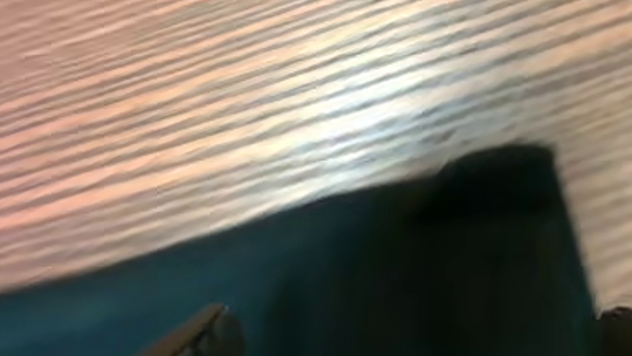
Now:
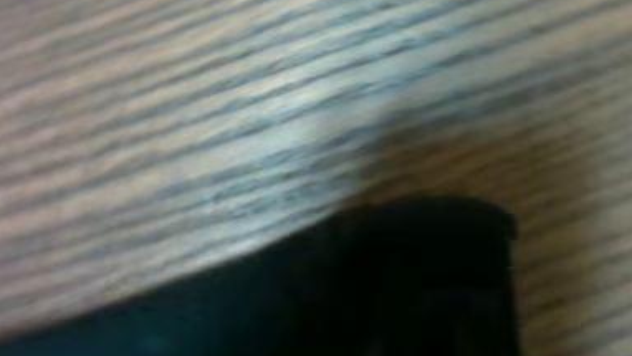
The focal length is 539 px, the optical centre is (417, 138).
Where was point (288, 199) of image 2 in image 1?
[389, 154]
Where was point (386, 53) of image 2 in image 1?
[459, 53]
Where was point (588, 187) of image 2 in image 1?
[602, 150]
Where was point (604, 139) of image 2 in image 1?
[615, 116]
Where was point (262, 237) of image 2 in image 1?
[370, 181]
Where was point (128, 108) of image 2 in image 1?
[276, 88]
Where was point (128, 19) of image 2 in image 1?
[277, 25]
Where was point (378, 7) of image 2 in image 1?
[454, 20]
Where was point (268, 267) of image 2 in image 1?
[376, 201]
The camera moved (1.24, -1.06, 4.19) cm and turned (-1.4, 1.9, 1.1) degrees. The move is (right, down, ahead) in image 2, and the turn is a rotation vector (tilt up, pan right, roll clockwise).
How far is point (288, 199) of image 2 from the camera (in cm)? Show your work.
In image 1: (389, 154)
Lens distortion: small
With the camera's turn undone = (389, 154) rotated by (1.4, -1.9, -1.1) degrees = (371, 142)
Disparity in x = 371 - 288 = 83 px
Pixels from centre = 371 - 417 = -46 px
Depth = (focal length × move right - pixels from centre × move ahead) / disparity = (539 × 1.24 - (-46) × 4.19) / 83 = (668.36 - (-192.74)) / 83 = 861.1 / 83 = 10.4 cm
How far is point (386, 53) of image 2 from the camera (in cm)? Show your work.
In image 1: (459, 53)
Lens distortion: small
With the camera's turn undone = (459, 53) rotated by (1.4, -1.9, -1.1) degrees = (439, 39)
Disparity in x = 439 - 386 = 53 px
Pixels from centre = 439 - 417 = 22 px
Depth = (focal length × move right - pixels from centre × move ahead) / disparity = (539 × 1.24 - 22 × 4.19) / 53 = (668.36 - 92.18) / 53 = 576.18 / 53 = 10.9 cm
